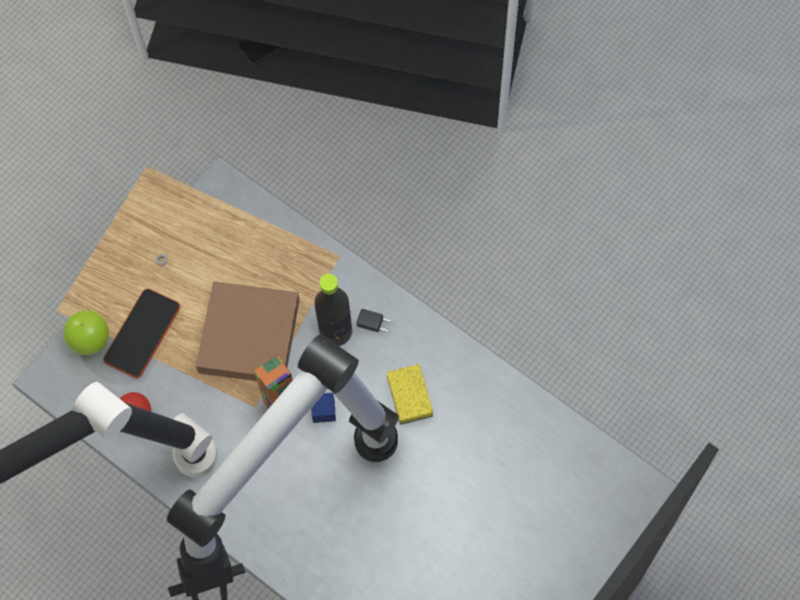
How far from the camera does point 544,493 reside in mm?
2795

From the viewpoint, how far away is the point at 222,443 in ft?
9.307

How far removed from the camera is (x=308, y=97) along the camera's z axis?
3942mm

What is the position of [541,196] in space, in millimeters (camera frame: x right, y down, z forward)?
(335, -245, 3836)

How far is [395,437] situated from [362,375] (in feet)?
0.469

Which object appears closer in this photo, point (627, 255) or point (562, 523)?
point (562, 523)

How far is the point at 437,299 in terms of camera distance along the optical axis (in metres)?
3.743

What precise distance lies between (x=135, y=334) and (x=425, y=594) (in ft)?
2.285

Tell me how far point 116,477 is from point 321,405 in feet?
3.105

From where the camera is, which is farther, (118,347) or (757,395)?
(757,395)

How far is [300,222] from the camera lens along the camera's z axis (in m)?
2.991

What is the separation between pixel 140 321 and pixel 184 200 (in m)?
0.252

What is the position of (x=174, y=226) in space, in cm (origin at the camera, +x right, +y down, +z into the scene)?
(-41.6, -13.6, 299.1)

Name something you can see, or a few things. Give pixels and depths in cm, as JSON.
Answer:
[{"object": "box", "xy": [246, 329], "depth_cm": 287.3}, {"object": "sponge", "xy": [409, 394], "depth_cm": 283.7}]

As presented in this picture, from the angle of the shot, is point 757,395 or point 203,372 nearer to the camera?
point 203,372

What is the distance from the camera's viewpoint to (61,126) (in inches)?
154.44

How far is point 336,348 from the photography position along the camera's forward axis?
87.92 inches

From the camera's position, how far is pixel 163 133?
154.01 inches
